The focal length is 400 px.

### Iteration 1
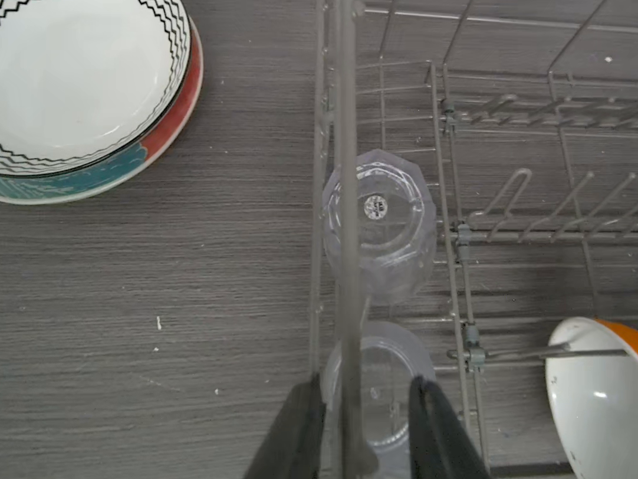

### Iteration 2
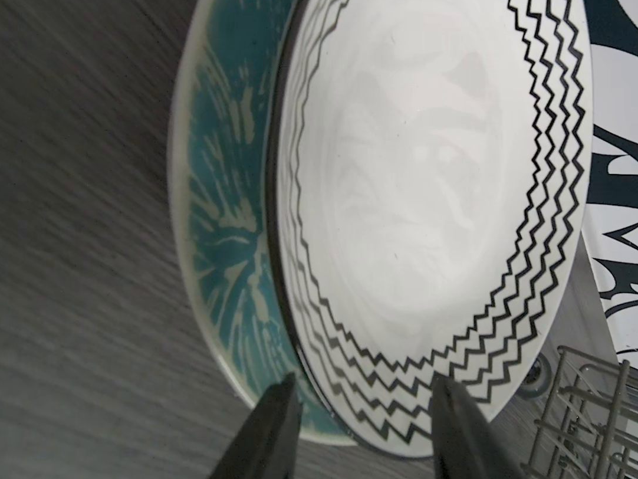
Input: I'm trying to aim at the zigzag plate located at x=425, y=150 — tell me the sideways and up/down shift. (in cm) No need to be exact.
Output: right 3 centimeters, then up 2 centimeters
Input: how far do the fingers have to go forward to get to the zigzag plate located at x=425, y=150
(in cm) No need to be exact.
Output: approximately 11 centimeters
